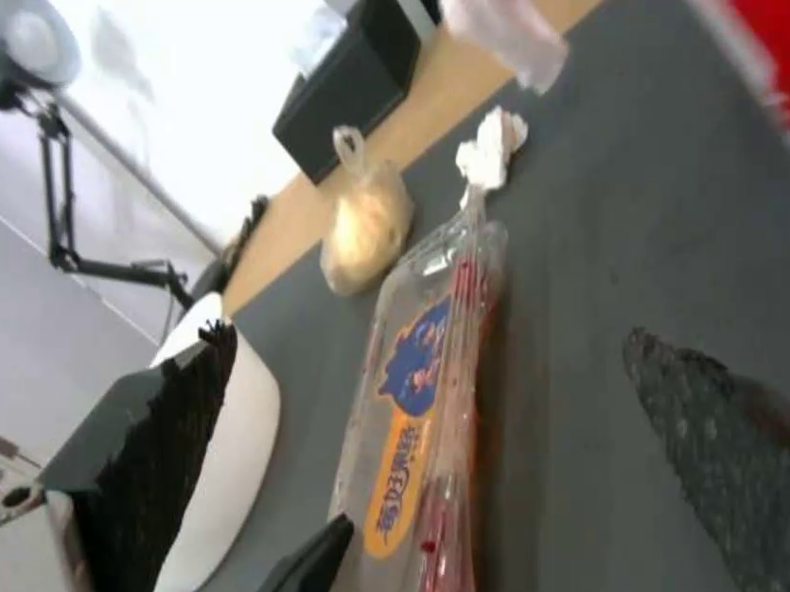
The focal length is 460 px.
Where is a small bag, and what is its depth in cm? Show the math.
Pixel: (374, 214)
Opposite edges: (336, 210), (411, 217)
Span in the image = sqrt((411 - 336)^2 + (217 - 210)^2) = 75 px
Real span ≈ 6.8 cm
Depth = focal length * real span / span in the image = 460 * 6.8 / 75 = 41.7 cm
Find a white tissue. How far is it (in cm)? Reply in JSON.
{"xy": [483, 157], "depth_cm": 34.2}
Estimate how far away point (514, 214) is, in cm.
32.3
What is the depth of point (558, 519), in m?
0.205
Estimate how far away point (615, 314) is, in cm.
23.1
